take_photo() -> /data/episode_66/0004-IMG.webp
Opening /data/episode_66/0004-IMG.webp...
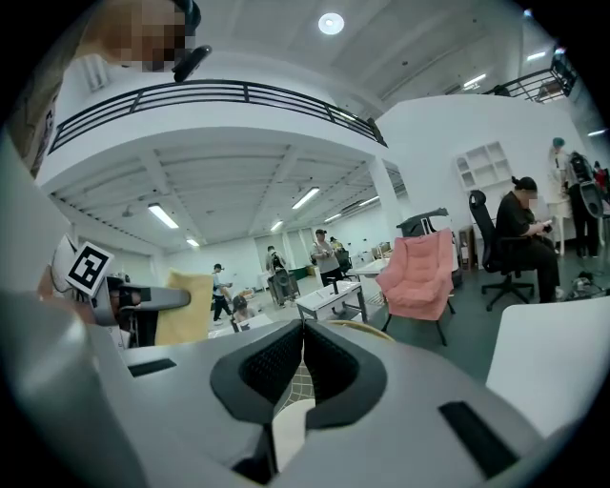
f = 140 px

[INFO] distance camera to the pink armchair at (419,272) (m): 1.23
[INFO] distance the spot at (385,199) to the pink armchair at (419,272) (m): 1.66
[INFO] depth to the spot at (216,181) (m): 2.22
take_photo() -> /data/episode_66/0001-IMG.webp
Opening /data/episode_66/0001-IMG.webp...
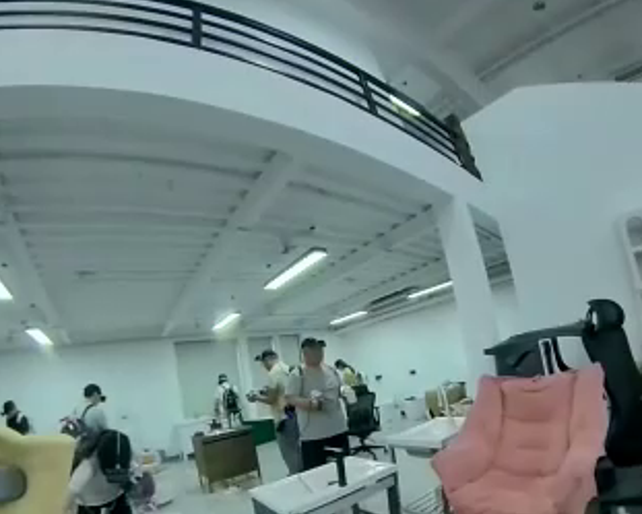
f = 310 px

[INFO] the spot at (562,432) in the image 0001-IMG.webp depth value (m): 1.06
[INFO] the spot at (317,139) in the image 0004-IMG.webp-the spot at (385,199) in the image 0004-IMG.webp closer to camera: spot at (317,139) in the image 0004-IMG.webp
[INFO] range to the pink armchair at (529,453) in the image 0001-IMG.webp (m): 1.10
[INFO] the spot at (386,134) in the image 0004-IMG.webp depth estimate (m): 2.73
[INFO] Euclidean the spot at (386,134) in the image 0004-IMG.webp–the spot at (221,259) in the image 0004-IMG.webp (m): 6.59
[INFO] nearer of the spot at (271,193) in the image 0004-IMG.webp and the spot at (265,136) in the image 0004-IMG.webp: spot at (265,136) in the image 0004-IMG.webp
